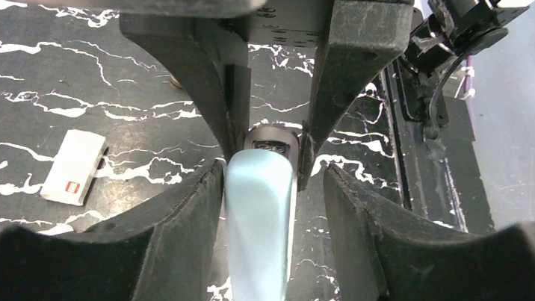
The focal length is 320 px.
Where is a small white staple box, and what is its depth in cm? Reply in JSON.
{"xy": [77, 158], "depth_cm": 24.9}
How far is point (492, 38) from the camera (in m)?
0.342
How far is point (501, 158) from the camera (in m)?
0.444
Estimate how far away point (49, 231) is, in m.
0.231
